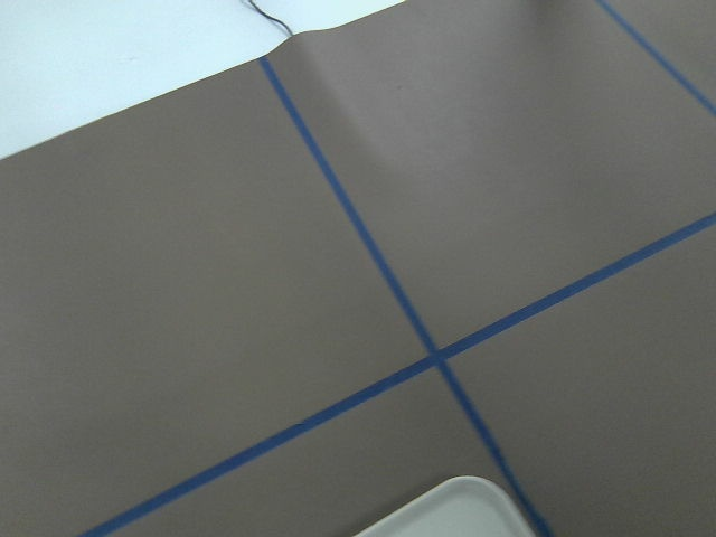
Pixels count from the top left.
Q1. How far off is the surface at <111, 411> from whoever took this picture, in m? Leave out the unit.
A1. 0.457

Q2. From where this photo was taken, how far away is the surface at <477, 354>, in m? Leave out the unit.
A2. 0.454

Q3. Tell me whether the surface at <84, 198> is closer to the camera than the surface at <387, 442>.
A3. no

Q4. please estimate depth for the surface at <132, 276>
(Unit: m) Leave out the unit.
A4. 0.507

